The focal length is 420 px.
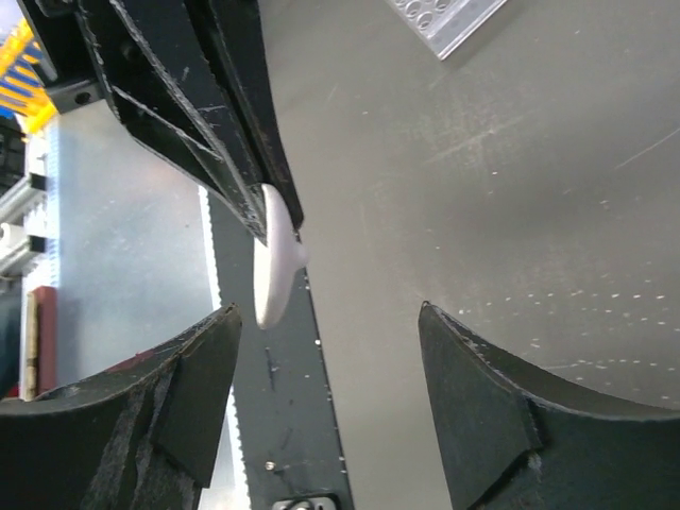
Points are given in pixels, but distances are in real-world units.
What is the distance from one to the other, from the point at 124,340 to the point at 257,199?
1.584ft

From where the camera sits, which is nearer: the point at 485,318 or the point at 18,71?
the point at 485,318

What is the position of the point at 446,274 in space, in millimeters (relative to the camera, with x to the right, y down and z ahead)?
(85, 13, 333)

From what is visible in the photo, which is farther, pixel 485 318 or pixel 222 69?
pixel 485 318

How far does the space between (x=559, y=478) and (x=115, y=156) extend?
704mm

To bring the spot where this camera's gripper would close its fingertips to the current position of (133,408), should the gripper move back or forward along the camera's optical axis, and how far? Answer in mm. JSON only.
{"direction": "back", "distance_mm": 79}

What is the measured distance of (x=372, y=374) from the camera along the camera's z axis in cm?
35.5

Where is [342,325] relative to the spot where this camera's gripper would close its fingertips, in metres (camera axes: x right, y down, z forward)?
(0.006, 0.040, 0.228)

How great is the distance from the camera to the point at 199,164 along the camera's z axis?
166 millimetres

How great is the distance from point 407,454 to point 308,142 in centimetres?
30.6

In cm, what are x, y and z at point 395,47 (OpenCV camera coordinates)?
(5.3, -20.0, 39.1)

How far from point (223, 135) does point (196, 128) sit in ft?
0.069

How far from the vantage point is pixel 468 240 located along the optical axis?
0.328 meters

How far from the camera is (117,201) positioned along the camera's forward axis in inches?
23.72

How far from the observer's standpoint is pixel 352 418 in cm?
35.8

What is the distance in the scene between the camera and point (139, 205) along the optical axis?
1.867ft

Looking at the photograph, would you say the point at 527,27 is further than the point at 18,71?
No

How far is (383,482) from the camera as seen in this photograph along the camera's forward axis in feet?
1.101

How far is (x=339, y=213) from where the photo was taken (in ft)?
1.305

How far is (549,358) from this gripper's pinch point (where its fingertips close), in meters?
0.208

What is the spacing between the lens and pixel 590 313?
27.7cm

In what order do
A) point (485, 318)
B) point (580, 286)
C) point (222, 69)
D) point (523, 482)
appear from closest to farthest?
point (523, 482), point (222, 69), point (580, 286), point (485, 318)

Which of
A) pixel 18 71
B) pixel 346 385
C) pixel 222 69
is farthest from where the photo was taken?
pixel 18 71

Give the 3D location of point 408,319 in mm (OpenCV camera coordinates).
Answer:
(57, 50, 345)

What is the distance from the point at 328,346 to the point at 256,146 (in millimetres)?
267

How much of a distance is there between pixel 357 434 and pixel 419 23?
34.8 cm

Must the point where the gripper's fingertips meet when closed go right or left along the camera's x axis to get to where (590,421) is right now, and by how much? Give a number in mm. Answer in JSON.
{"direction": "right", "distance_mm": 35}
